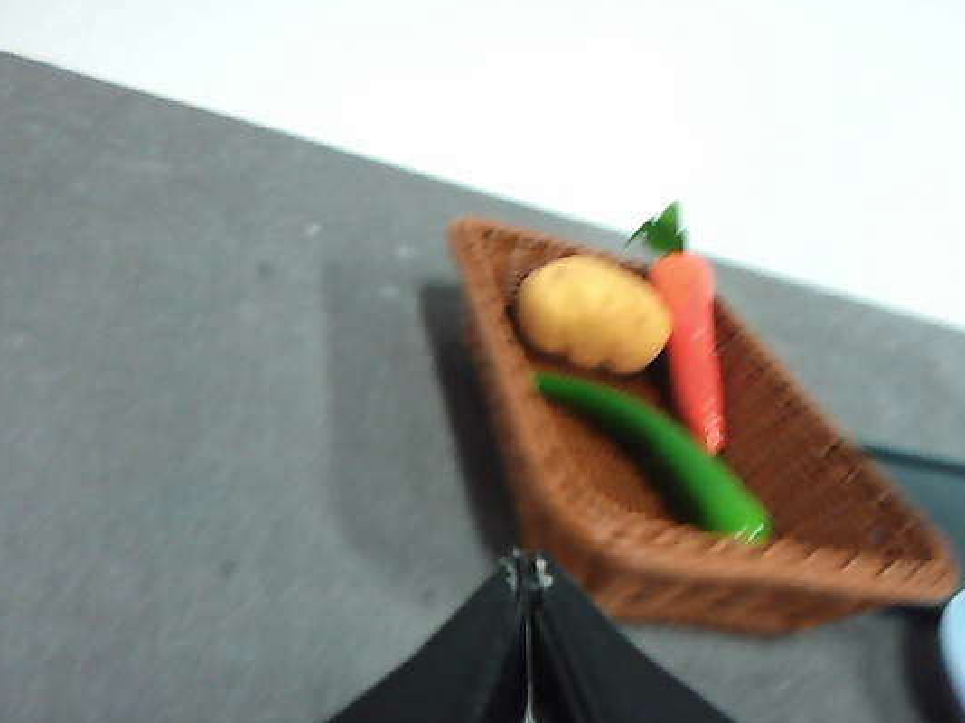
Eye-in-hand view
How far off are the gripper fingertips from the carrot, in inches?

14.4 in

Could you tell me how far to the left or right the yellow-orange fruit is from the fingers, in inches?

1.5 in to the right

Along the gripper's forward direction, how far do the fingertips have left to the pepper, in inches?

10.0 in

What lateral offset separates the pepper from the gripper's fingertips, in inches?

2.5 in to the right

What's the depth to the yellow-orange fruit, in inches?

17.9 in

